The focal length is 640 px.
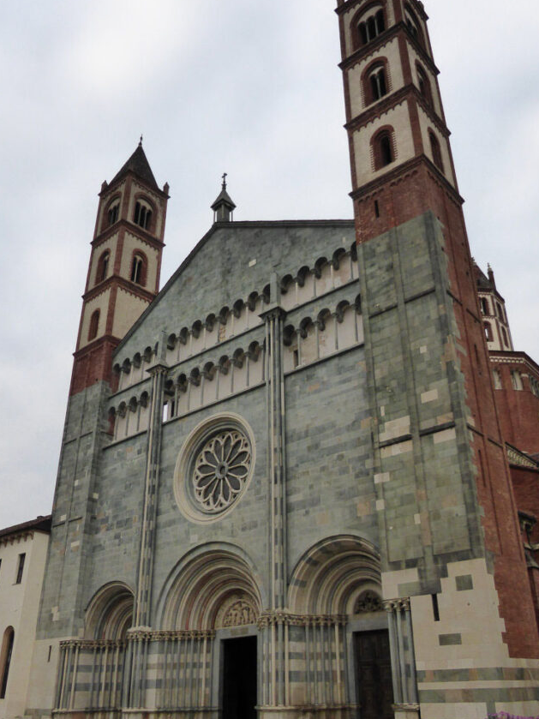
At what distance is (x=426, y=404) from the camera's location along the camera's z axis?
19719mm

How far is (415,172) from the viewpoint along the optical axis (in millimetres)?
23948

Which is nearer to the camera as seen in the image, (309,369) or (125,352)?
(309,369)

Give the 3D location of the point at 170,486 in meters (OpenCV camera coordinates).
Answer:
(-4.37, 5.59, 28.28)

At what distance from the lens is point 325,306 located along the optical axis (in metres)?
24.9

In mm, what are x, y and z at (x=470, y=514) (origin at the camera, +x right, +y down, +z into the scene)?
(5581, 4298, 17516)

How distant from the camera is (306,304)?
84.0ft

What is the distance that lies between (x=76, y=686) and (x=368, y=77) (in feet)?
97.0

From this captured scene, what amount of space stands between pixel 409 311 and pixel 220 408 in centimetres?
981

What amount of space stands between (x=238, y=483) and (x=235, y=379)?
15.0ft

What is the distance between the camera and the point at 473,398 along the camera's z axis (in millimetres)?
19967

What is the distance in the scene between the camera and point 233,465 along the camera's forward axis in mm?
26113

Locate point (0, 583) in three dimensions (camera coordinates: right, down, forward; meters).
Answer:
(-14.01, 11.66, 33.68)

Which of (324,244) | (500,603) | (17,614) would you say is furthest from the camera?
(17,614)

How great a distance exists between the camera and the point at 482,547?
17.1 meters

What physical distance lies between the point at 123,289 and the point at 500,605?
27553 millimetres

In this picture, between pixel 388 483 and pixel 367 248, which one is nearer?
pixel 388 483

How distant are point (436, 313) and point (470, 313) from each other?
2.42 m

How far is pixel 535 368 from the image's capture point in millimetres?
50942

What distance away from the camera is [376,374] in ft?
70.1

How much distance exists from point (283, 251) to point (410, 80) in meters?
8.69

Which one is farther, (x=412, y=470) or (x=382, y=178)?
(x=382, y=178)

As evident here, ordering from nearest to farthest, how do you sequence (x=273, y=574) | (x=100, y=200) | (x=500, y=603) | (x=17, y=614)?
(x=500, y=603), (x=273, y=574), (x=17, y=614), (x=100, y=200)
